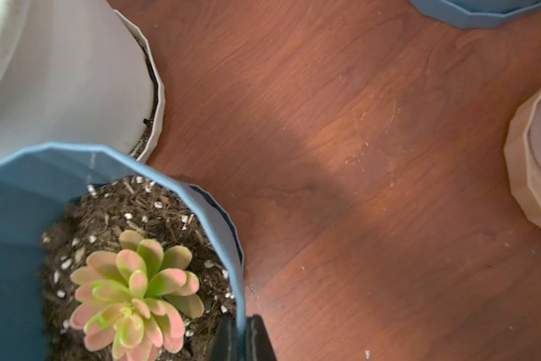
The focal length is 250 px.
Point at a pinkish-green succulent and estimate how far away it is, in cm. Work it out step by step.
Position in the image: (136, 285)
Edge pixels: (105, 251), (173, 352)
Size in the image = √((173 - 105)² + (352 - 251)²) = 122 px
True size ≈ 6.5 cm
Distance = focal length × true size / size in the image = 250 × 6.5 / 122 = 13.3 cm
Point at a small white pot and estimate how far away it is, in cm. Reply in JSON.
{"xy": [45, 77], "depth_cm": 12.2}
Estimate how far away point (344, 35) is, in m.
0.205
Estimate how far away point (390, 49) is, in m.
0.199
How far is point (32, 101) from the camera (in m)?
0.121
